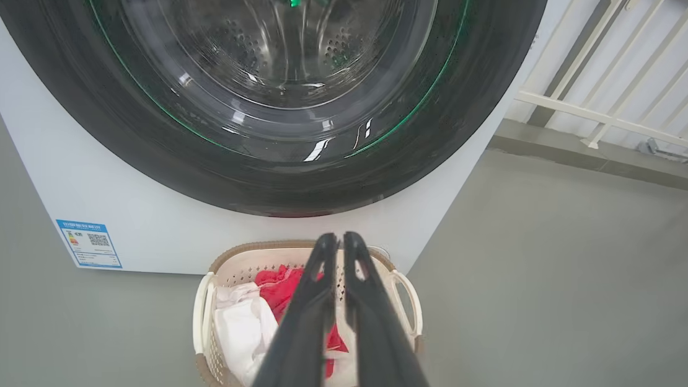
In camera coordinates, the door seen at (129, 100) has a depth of 29.5 centimeters.
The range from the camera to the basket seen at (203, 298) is 37.4 centimeters.
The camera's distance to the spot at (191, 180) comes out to 35.1 centimeters.
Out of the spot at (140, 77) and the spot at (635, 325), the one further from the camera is the spot at (635, 325).
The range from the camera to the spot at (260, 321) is 37.6 centimeters.
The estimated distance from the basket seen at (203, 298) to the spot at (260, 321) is 7.7 centimeters.
